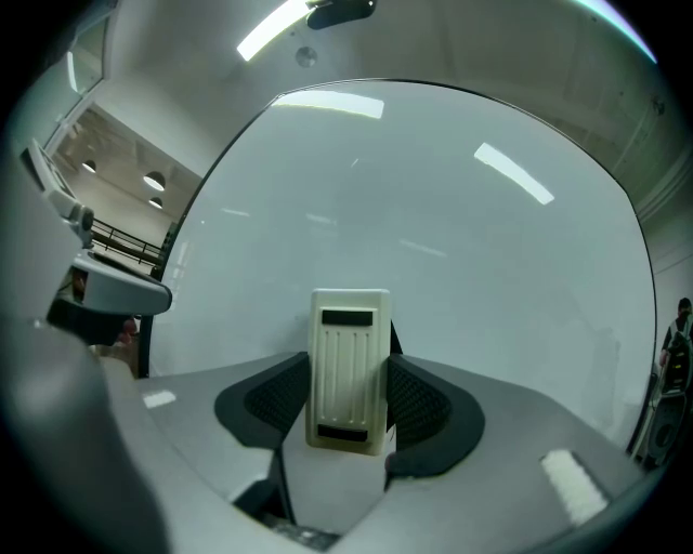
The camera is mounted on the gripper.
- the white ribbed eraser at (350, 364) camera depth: 0.095 m.
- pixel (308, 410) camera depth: 0.092 m.
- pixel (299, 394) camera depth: 0.085 m.
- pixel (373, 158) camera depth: 0.186 m.
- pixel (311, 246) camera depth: 0.169 m.
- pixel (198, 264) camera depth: 0.205 m.
